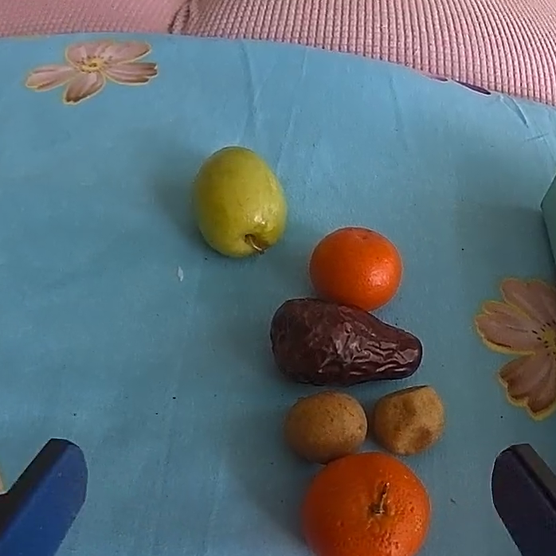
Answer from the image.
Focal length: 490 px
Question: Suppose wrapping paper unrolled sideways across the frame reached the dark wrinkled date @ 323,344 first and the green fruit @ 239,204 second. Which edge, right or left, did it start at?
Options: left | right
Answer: right

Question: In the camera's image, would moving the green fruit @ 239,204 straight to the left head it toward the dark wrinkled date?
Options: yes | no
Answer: no

